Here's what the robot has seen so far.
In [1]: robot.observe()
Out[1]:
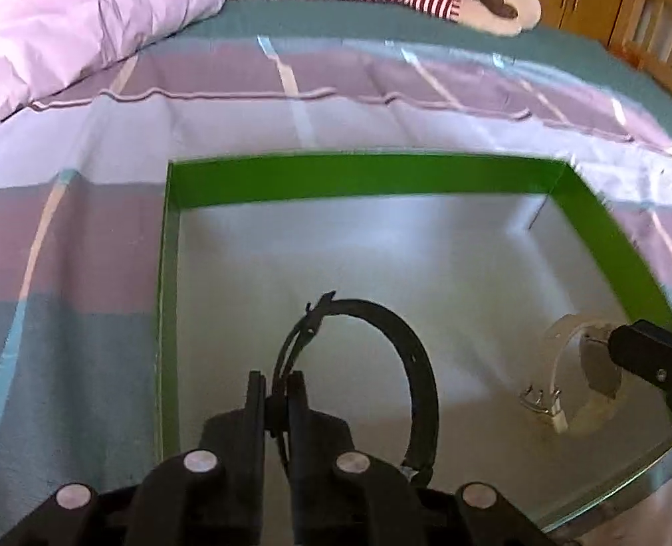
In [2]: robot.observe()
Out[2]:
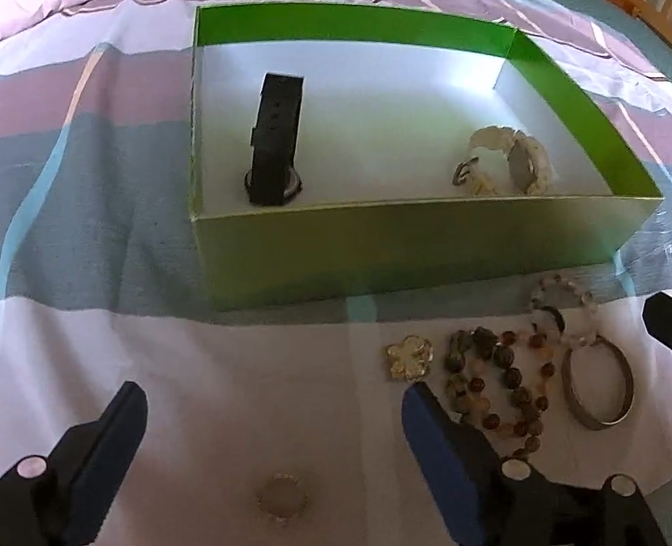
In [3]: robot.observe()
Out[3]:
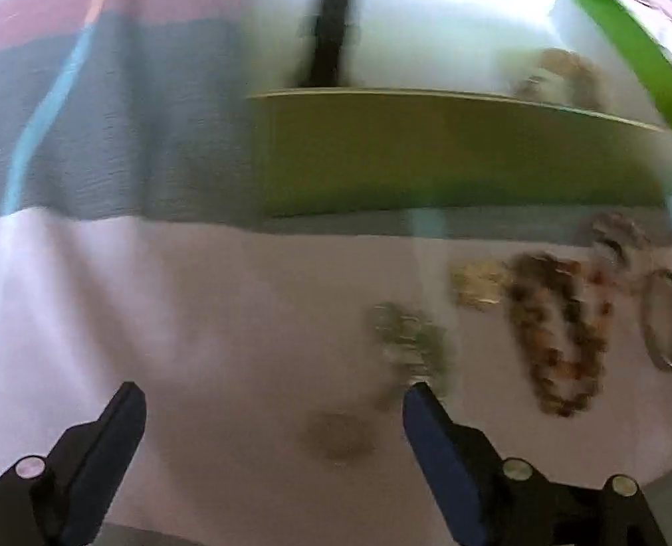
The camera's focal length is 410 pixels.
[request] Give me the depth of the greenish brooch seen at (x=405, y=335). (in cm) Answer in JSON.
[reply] {"answer_cm": 16.1}
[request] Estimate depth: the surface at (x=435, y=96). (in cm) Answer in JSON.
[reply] {"answer_cm": 11.6}
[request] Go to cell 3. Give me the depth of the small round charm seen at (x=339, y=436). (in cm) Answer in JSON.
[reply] {"answer_cm": 14.3}
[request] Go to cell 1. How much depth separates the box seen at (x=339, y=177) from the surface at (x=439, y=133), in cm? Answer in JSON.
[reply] {"answer_cm": 16.7}
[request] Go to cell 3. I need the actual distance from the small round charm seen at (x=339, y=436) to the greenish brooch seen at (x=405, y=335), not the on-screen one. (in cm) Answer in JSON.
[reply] {"answer_cm": 4.7}
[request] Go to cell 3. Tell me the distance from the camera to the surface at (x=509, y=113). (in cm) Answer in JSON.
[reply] {"answer_cm": 12.6}
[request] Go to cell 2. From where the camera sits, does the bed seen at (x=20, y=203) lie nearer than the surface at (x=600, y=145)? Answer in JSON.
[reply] {"answer": true}
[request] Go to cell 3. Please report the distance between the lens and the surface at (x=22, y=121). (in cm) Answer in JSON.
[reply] {"answer_cm": 17.6}
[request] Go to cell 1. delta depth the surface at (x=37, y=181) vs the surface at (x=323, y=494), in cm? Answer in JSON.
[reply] {"answer_cm": 20.8}
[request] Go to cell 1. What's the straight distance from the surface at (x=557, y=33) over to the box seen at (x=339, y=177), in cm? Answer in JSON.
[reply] {"answer_cm": 133.3}
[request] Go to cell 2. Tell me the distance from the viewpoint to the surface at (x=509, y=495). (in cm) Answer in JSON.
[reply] {"answer_cm": 7.0}
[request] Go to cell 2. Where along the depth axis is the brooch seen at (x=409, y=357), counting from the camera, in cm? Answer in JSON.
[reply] {"answer_cm": 19.4}
